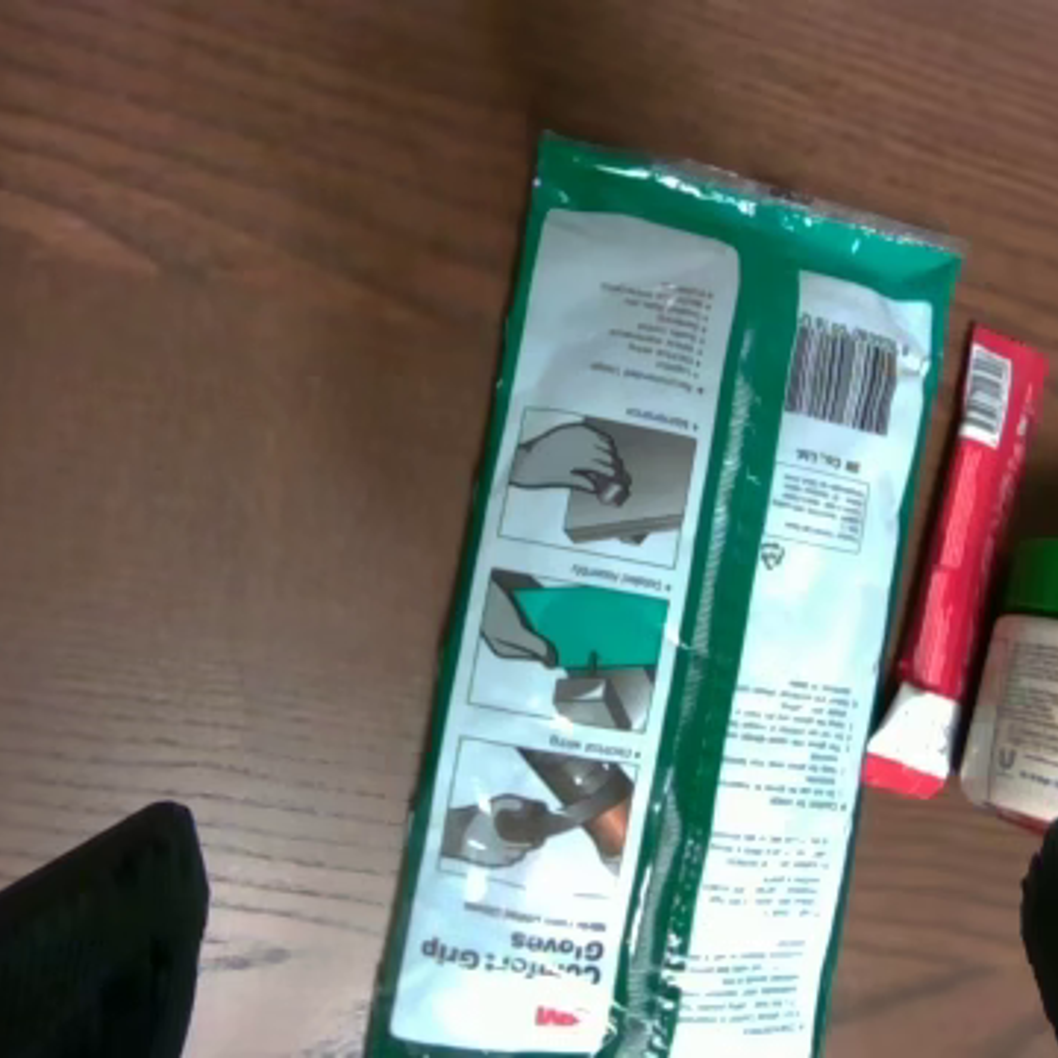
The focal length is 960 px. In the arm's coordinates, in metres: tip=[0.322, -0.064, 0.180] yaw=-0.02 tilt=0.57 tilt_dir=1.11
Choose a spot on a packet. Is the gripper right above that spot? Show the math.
Packet: pixel (624, 877)
Spot straight below the gripper: (453, 686)
Offset right in the image ~ 0.049 m
Offset up in the image ~ -0.054 m
Image right, in the arm's axes = (cos(yaw), sin(yaw)) = (cos(-0.02), sin(-0.02)) = (1.000, -0.020)
Image up, in the arm's axes = (-sin(yaw), cos(yaw)) = (0.020, 1.000)
Move = offset right * image right + offset up * image up = 0.049 * (1.000, -0.020) + (-0.054) * (0.020, 1.000) = (0.048, -0.055) m
New position = tip + move = (0.322, -0.064) + (0.048, -0.055) = (0.370, -0.119) m
Distance to move = sqrt(0.048**2 + (-0.055)**2) = 0.073 m
Lined up (within 0.02 m)? 0.073 >= 0.02, so no
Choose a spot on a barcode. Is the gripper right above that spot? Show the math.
Barcode: pixel (844, 357)
Spot straight below the gripper: (453, 686)
Offset right in the image ~ 0.116 m
Offset up in the image ~ 0.099 m
Image right, in the arm's axes = (cos(yaw), sin(yaw)) = (cos(-0.02), sin(-0.02)) = (1.000, -0.020)
Image up, in the arm's axes = (-sin(yaw), cos(yaw)) = (0.020, 1.000)
Move = offset right * image right + offset up * image up = 0.116 * (1.000, -0.020) + 0.099 * (0.020, 1.000) = (0.118, 0.097) m
New position = tip + move = (0.322, -0.064) + (0.118, 0.097) = (0.440, 0.033) m
Distance to move = sqrt(0.118**2 + 0.097**2) = 0.153 m
Lined up (within 0.02 m)? 0.153 >= 0.02, so no
